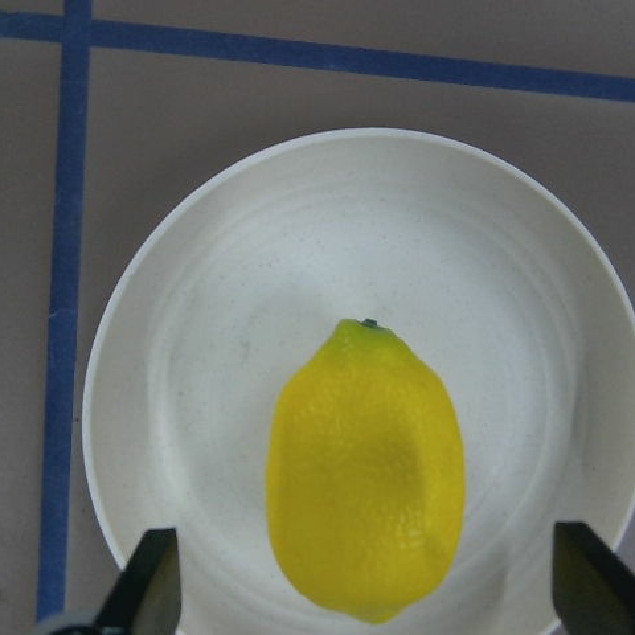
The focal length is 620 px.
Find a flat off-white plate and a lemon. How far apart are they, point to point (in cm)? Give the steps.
Flat off-white plate: pixel (221, 265), depth ≈ 21.9 cm
Lemon: pixel (367, 476), depth ≈ 17.0 cm
Difference in the image plane ≈ 7.9 cm
Depth difference = 21.9 - 17.0 = 4.9 cm
Straight-line distance = √(difference in the image plane² + depth difference²) = √(7.9² + 4.9²) = 9.3 cm
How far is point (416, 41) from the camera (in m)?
0.233
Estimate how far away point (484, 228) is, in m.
0.224
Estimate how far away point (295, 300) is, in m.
0.226
